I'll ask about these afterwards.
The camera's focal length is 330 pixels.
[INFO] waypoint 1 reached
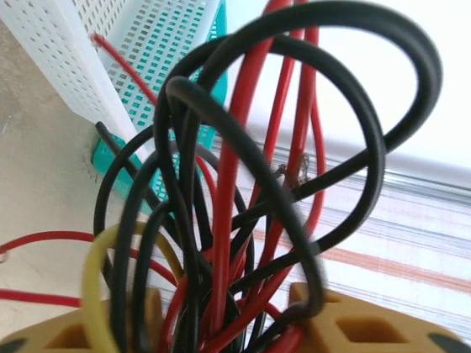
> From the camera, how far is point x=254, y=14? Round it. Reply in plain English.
The range from the camera to point x=254, y=14 is 0.65m.
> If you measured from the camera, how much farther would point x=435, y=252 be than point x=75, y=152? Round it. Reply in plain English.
Point x=435, y=252 is farther from the camera than point x=75, y=152 by 0.48m.
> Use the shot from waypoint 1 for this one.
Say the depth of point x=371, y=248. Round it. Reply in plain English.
The range from the camera to point x=371, y=248 is 0.86m.
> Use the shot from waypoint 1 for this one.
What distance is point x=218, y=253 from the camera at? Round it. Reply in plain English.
As far as I can tell, point x=218, y=253 is 0.08m from the camera.
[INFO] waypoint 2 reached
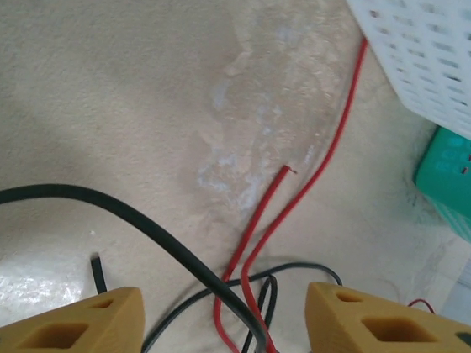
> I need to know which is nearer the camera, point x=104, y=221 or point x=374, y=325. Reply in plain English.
From the camera's viewpoint, the closer of point x=104, y=221 and point x=374, y=325 is point x=374, y=325.
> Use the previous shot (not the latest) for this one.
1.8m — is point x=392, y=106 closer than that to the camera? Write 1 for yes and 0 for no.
1
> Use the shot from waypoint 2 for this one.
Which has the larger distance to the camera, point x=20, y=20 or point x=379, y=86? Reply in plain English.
Of the pair point x=20, y=20 and point x=379, y=86, the one farther out is point x=379, y=86.
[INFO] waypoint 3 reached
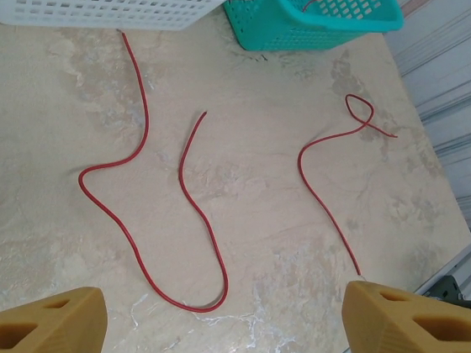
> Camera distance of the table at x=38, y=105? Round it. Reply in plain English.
The table at x=38, y=105 is at a depth of 0.27m.
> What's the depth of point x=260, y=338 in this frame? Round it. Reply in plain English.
The z-distance from the camera to point x=260, y=338 is 0.32m.
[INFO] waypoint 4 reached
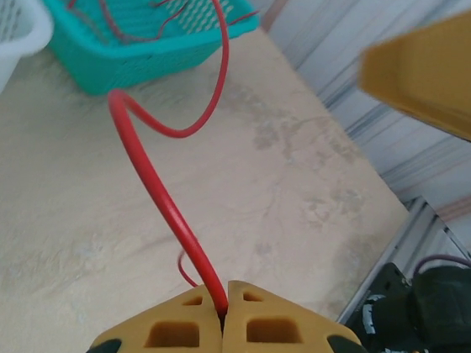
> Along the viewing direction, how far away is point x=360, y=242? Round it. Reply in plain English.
The depth at point x=360, y=242 is 0.49m.
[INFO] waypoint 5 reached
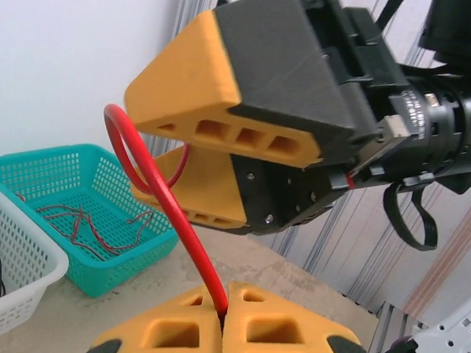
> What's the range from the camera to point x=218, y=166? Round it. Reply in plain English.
Along the camera's viewing axis, point x=218, y=166 is 0.18m out.
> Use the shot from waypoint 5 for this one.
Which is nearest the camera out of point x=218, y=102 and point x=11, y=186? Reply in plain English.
Comparing point x=218, y=102 and point x=11, y=186, the smaller distance from the camera belongs to point x=218, y=102.
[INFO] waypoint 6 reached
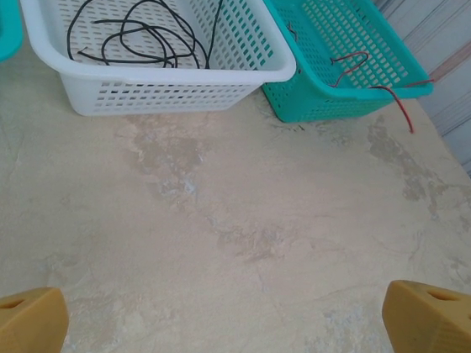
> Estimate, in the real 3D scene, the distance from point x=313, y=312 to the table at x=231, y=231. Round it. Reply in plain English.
The straight-line distance between point x=313, y=312 and the table at x=231, y=231 is 0.12m.
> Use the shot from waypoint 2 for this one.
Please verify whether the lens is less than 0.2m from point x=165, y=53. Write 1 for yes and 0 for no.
1
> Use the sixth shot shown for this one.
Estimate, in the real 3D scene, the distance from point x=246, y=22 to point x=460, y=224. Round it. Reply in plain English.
The 3D distance between point x=246, y=22 and point x=460, y=224 comes to 0.47m.
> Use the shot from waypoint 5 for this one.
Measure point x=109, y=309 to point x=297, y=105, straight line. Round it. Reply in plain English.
In the real scene, point x=109, y=309 and point x=297, y=105 are separated by 0.51m, point to point.
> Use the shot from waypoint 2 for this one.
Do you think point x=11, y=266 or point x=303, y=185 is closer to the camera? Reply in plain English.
Between point x=11, y=266 and point x=303, y=185, the one more in the foreground is point x=11, y=266.
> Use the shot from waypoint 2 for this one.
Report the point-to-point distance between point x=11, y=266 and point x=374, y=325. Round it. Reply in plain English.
Measured point to point, point x=11, y=266 and point x=374, y=325 are 0.10m apart.
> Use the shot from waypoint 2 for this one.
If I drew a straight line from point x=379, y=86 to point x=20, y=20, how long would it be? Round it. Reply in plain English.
Straight-line distance, point x=379, y=86 to point x=20, y=20: 0.19m.
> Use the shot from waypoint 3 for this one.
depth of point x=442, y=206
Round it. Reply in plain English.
The distance between the camera and point x=442, y=206 comes out to 0.60m.
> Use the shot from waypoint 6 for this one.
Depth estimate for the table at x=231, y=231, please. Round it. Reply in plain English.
The table at x=231, y=231 is at a depth of 0.35m.
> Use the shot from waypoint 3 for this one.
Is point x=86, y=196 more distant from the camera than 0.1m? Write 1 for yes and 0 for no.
1
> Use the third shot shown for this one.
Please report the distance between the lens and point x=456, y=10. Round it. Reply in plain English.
As far as I can tell, point x=456, y=10 is 0.64m from the camera.
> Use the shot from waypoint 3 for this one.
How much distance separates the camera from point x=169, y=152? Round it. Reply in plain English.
The z-distance from the camera to point x=169, y=152 is 0.32m.
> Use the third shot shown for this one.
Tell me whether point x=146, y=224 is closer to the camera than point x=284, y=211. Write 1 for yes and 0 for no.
1
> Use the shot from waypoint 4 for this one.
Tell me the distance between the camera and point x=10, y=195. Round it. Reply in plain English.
From the lens, point x=10, y=195 is about 0.28m away.
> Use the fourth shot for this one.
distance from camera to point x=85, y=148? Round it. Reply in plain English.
Looking through the camera, point x=85, y=148 is about 0.34m away.
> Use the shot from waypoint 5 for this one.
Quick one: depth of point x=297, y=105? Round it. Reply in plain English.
Point x=297, y=105 lies at roughly 0.09m from the camera.
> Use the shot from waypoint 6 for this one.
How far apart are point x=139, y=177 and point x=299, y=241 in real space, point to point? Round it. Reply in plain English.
From point x=139, y=177 to point x=299, y=241 it is 0.20m.
